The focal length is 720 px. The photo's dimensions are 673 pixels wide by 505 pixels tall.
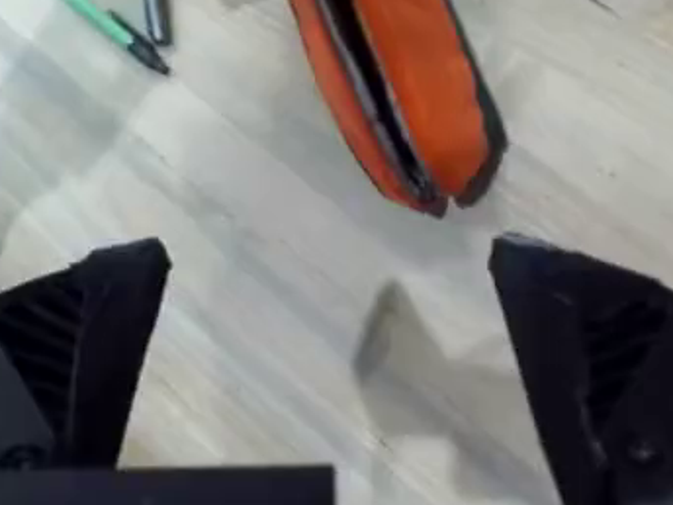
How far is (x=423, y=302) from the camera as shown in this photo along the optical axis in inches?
16.40

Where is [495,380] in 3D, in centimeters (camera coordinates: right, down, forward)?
(8.8, 7.1, 40.4)

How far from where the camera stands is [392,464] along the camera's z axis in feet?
1.372

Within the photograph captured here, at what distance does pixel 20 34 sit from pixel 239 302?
25.9cm

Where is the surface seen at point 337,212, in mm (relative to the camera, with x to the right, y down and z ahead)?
(0, -25, 433)

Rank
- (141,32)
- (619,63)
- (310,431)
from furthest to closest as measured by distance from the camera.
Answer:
(141,32)
(310,431)
(619,63)

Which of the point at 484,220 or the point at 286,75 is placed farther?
the point at 286,75

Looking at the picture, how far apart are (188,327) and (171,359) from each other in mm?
23

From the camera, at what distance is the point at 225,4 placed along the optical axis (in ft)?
1.509

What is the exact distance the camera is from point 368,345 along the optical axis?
16.73 inches

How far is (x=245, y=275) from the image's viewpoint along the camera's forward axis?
0.448m

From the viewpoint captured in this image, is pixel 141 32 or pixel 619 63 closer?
pixel 619 63

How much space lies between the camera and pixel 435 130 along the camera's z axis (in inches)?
13.31

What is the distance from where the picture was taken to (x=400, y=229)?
1.386 ft

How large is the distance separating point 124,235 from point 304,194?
128 mm

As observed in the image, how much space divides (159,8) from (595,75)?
0.278 metres

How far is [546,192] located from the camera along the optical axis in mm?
400
